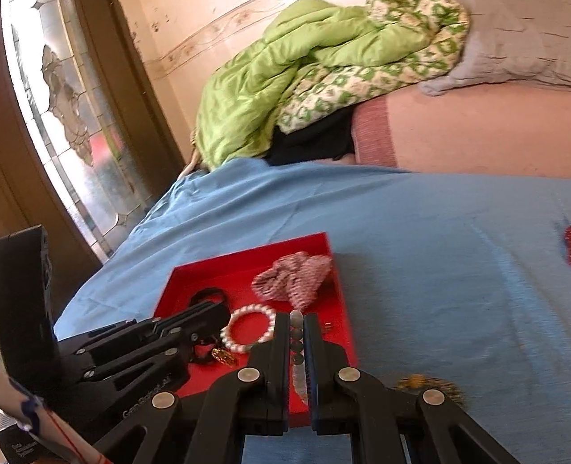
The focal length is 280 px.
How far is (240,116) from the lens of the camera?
26.45 inches

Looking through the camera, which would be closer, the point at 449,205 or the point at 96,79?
the point at 449,205

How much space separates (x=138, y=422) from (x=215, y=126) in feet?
2.566

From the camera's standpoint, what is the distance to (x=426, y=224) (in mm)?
365

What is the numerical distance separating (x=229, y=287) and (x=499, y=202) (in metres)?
0.451

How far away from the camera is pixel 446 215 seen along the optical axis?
36.8 cm

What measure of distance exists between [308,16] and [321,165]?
434mm

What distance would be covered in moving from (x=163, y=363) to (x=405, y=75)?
0.636m

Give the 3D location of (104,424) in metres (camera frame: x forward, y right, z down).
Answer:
(0.075, -0.078, 0.079)

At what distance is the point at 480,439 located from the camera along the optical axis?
0.040m

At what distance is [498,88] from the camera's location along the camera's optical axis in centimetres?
38.7

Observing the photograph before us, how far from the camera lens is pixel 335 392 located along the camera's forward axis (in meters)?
0.072

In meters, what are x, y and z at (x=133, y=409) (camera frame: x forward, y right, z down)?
(0.091, -0.071, 0.080)

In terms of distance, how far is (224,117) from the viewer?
0.711 meters

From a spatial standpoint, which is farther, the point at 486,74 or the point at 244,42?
the point at 244,42

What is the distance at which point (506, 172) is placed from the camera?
1.397 feet

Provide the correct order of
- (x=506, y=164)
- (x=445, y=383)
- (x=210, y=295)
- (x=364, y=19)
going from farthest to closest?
(x=364, y=19) → (x=506, y=164) → (x=210, y=295) → (x=445, y=383)

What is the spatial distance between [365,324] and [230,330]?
154 mm

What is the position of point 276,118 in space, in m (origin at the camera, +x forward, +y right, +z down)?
(0.704, -0.027, -0.312)

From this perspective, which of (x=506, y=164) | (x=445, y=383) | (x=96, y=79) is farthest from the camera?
(x=96, y=79)

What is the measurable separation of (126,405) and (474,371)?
25.7 cm

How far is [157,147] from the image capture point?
110.3cm

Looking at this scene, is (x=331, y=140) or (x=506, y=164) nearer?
(x=506, y=164)
